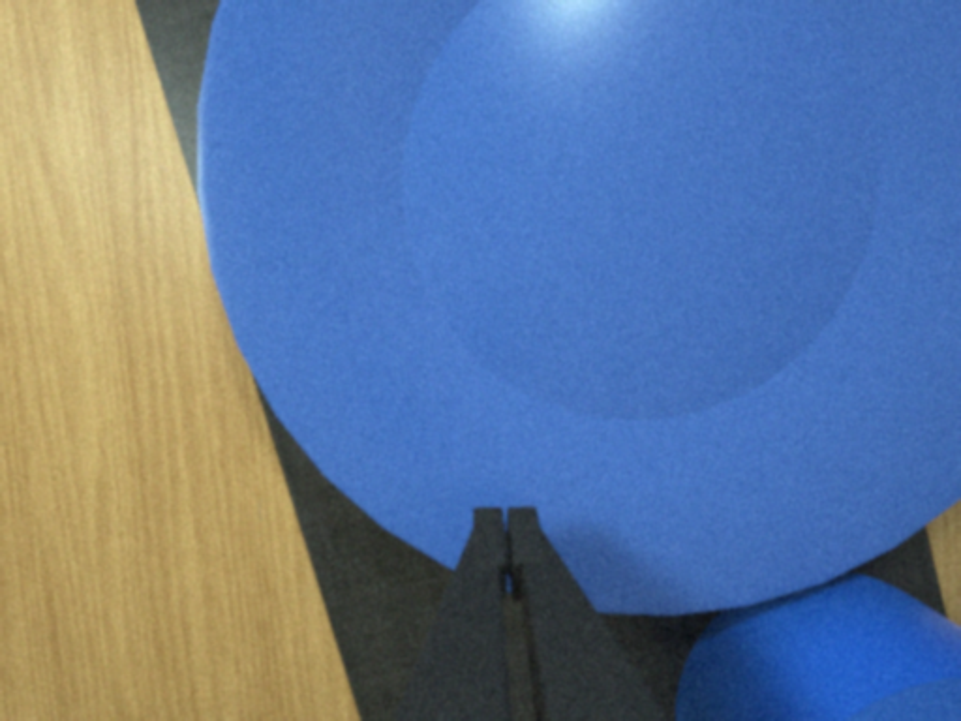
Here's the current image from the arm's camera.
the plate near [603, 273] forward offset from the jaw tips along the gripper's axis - 0.055 m
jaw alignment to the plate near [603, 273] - right by 0.035 m, up by 0.052 m
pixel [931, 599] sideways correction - right by 0.150 m
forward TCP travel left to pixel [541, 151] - 0.070 m
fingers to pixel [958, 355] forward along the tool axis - 0.032 m
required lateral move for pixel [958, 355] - right
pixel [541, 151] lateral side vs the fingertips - right
